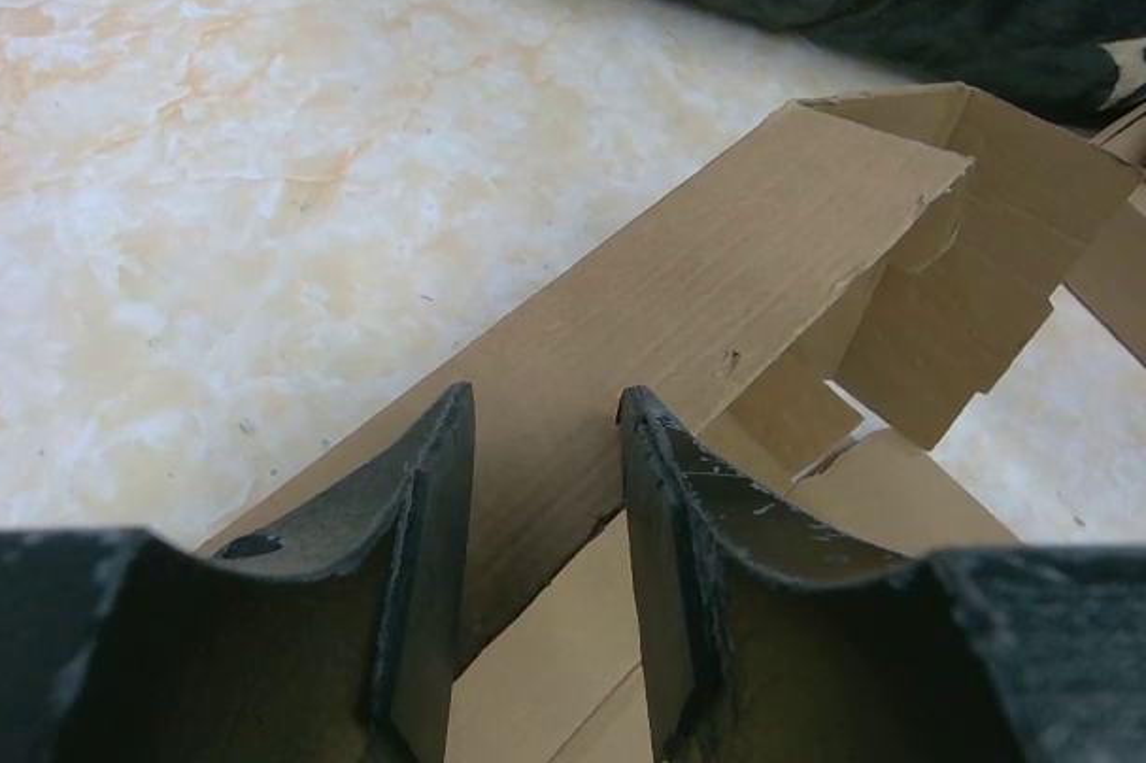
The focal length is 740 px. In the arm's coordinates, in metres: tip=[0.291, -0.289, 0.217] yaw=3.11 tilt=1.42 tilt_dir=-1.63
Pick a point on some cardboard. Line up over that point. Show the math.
Cardboard: at (1105, 280)
Where the gripper would land: (549, 423)
Gap right in the image ≈ 0.366 m
Gap up in the image ≈ 0.188 m
Image right, in the arm's axes = (cos(yaw), sin(yaw)) = (cos(3.11), sin(3.11)) = (-1.000, 0.032)
Image up, in the arm's axes = (-sin(yaw), cos(yaw)) = (-0.032, -1.000)
Move = gap right × image right + gap up × image up = 0.366 × (-1.000, 0.032) + 0.188 × (-0.032, -1.000) = (-0.372, -0.176) m
New position = tip + move = (0.291, -0.289) + (-0.372, -0.176) = (-0.081, -0.465) m
Distance to move = √((-0.372)² + (-0.176)²) = 0.412 m
Lined up before the move (within 0.02 m)? 0.412 ≥ 0.02, so no
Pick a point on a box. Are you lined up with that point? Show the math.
Box: at (878, 244)
Where the gripper would land: (549, 423)
Gap right in the image ≈ 0.083 m
Gap up in the image ≈ 0.051 m
Image right, in the arm's axes = (cos(yaw), sin(yaw)) = (cos(3.11), sin(3.11)) = (-1.000, 0.032)
Image up, in the arm's axes = (-sin(yaw), cos(yaw)) = (-0.032, -1.000)
Move = gap right × image right + gap up × image up = 0.083 × (-1.000, 0.032) + 0.051 × (-0.032, -1.000) = (-0.085, -0.048) m
New position = tip + move = (0.291, -0.289) + (-0.085, -0.048) = (0.206, -0.337) m
Distance to move = √((-0.085)² + (-0.048)²) = 0.098 m
Lined up (within 0.02 m)? 0.098 ≥ 0.02, so no
